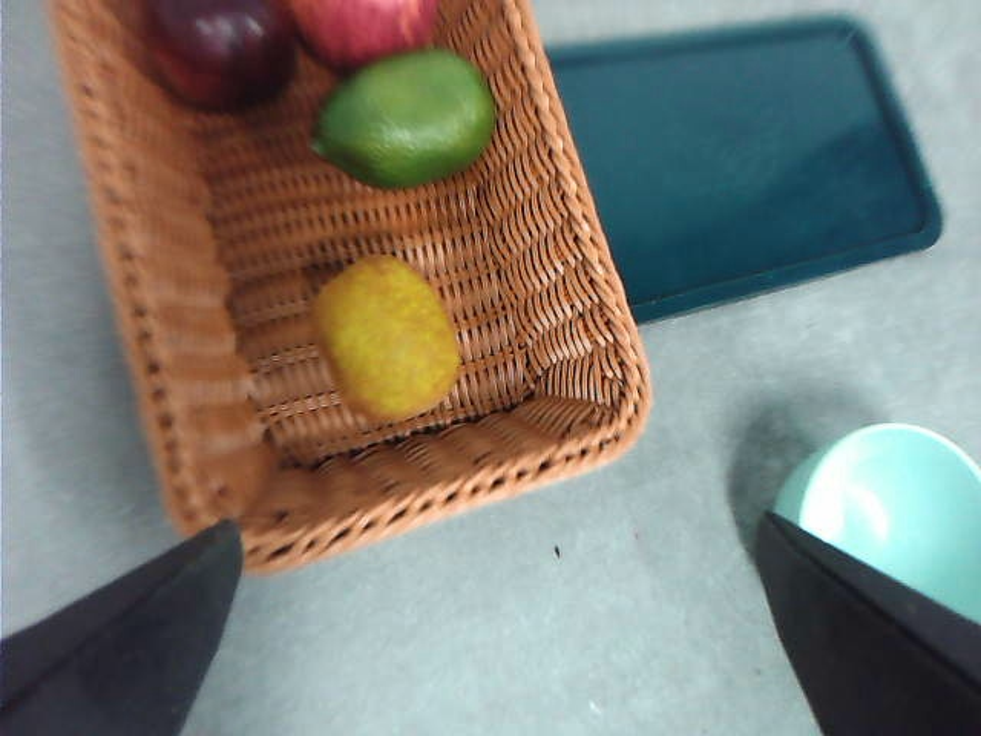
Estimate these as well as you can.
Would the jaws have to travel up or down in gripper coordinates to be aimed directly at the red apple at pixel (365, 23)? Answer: up
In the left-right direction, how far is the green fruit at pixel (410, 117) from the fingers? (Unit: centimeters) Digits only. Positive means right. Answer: -4
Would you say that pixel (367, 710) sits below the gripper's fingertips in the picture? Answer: yes
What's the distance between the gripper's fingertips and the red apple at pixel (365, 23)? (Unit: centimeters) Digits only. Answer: 26
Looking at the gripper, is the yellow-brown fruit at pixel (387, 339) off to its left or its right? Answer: left
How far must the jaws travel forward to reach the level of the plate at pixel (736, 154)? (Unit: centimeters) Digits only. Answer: 33
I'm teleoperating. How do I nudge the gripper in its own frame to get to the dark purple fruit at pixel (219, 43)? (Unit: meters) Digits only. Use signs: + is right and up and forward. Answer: [-0.12, 0.10, 0.21]
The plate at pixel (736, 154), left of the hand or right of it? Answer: right
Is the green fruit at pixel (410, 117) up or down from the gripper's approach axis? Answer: up
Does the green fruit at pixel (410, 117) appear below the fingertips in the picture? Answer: no
